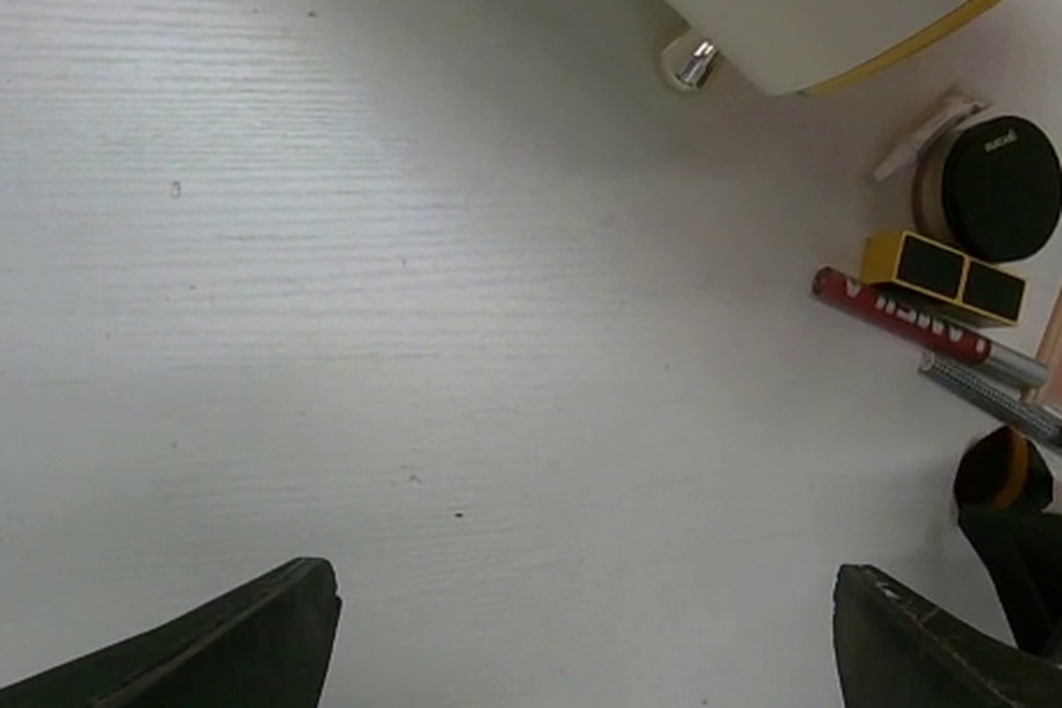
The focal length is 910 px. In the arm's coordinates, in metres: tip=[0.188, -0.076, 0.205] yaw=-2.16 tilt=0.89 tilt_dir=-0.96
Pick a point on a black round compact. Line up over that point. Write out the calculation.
Black round compact: pixel (991, 183)
Spot straight below the gripper: (378, 486)
Error right in the image ≈ 0.253 m
Error up in the image ≈ 0.125 m
Image right, in the arm's axes = (cos(yaw), sin(yaw)) = (cos(-2.16), sin(-2.16)) = (-0.556, -0.831)
Image up, in the arm's axes = (-sin(yaw), cos(yaw)) = (0.831, -0.556)
Move = error right * image right + error up * image up = 0.253 * (-0.556, -0.831) + 0.125 * (0.831, -0.556) = (-0.037, -0.280) m
Goal = tip + move = (0.188, -0.076) + (-0.037, -0.280) = (0.151, -0.356) m
Length of the move = sqrt((-0.037)^2 + (-0.280)^2) = 0.282 m
Already lined up (within 0.02 m)? 0.282 >= 0.02, so no
